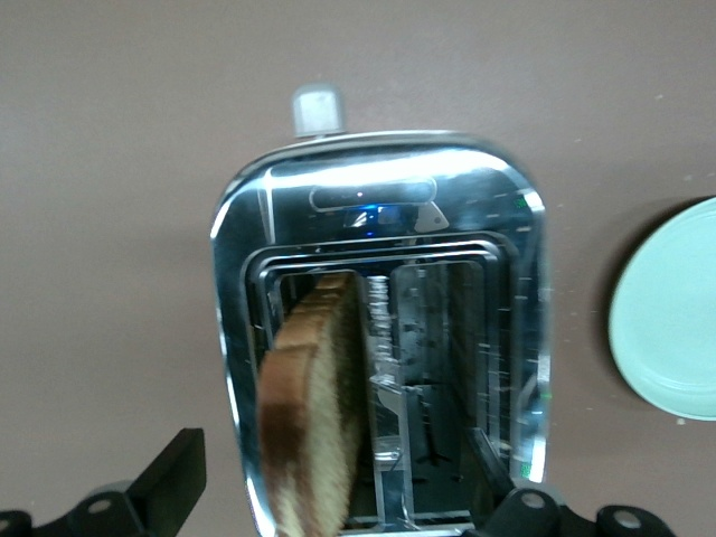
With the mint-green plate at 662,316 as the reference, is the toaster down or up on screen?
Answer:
Up.
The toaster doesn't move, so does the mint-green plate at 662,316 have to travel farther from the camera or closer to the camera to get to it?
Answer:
Closer.
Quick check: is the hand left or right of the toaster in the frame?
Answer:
Left.
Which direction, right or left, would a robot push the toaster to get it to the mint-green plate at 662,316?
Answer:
Right.
